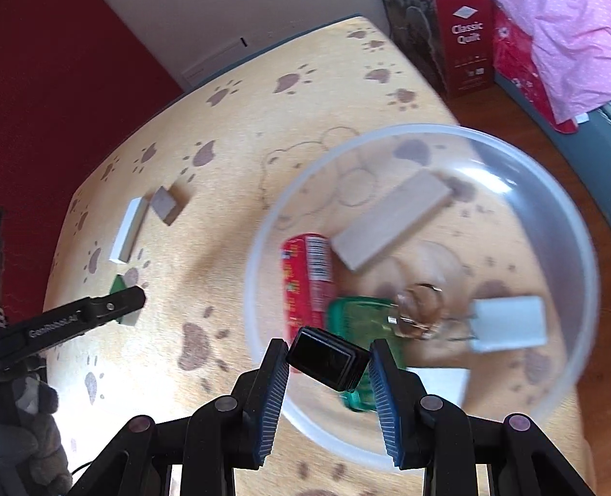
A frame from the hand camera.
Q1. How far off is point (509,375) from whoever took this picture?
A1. 136 millimetres.

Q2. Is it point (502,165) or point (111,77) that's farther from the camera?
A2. Point (111,77).

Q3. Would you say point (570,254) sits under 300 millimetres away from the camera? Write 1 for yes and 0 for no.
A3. 1

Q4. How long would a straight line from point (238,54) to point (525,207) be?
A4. 1693 millimetres.

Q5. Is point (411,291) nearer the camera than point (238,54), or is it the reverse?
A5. Point (411,291).

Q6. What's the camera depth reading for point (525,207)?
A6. 167 millimetres.

